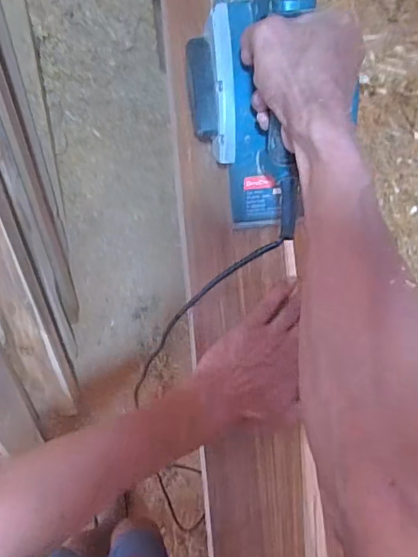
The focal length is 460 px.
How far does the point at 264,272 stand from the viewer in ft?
1.662

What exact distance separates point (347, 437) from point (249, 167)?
0.281 meters

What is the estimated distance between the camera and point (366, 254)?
29.8 centimetres

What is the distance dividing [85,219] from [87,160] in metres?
0.163

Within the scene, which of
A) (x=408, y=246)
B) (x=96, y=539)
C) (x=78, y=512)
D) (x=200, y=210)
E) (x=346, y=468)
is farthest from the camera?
(x=96, y=539)

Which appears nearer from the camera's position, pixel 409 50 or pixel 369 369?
pixel 369 369

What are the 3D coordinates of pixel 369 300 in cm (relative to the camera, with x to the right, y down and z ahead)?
(9.2, 1.3, 28.7)

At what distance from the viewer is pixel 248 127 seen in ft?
1.466

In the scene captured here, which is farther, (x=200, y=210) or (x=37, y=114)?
(x=37, y=114)

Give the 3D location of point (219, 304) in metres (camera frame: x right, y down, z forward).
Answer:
(0.007, 0.028, 0.493)

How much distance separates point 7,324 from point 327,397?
35.24 inches

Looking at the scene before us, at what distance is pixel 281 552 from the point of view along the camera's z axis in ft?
1.560

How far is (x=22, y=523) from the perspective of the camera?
276 millimetres

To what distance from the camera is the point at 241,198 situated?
47.8 cm

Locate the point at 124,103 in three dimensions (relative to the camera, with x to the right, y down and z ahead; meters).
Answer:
(-0.221, -0.441, 1.146)

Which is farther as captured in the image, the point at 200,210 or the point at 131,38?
the point at 131,38

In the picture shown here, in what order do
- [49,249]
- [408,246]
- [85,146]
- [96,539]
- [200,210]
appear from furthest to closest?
[85,146], [49,249], [96,539], [408,246], [200,210]

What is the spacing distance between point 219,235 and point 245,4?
0.719 ft

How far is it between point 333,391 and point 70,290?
1063 mm

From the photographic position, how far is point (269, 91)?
0.360 meters

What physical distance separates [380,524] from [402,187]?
1.499ft

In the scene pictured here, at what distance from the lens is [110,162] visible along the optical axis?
1.246 metres

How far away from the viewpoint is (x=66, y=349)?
1209 mm
